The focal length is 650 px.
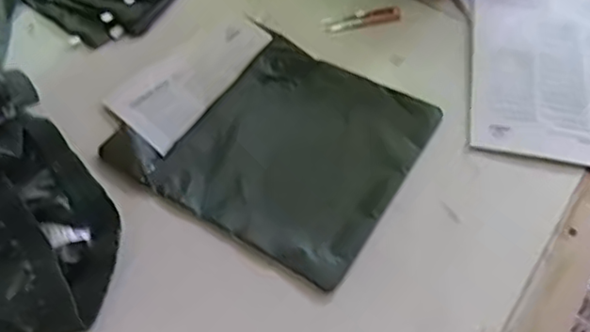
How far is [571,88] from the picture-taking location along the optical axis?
0.784 metres

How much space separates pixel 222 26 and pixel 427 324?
1.436 ft

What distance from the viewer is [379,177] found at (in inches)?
27.48

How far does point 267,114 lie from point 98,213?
22.1 cm

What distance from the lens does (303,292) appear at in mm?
610

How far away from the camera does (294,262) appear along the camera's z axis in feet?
2.028

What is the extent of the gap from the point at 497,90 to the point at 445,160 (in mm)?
125

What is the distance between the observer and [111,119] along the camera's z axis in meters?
0.709

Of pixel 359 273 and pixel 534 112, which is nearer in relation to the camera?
pixel 359 273

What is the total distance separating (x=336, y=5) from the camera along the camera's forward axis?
2.805 feet

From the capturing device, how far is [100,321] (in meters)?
0.574

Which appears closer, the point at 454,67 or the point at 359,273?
the point at 359,273

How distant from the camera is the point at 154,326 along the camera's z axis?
0.589 m

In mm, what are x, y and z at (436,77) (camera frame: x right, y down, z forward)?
(170, -106, 784)

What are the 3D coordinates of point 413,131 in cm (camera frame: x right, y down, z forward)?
(13.3, -3.9, 73.2)

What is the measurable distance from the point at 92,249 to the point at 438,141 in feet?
1.267

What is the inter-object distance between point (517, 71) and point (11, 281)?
0.605 m

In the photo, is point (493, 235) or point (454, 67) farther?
point (454, 67)

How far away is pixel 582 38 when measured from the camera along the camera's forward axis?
84.6cm

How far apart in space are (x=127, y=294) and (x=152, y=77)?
10.67 inches

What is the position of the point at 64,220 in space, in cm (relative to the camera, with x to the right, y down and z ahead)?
(-22.0, 5.2, 61.1)
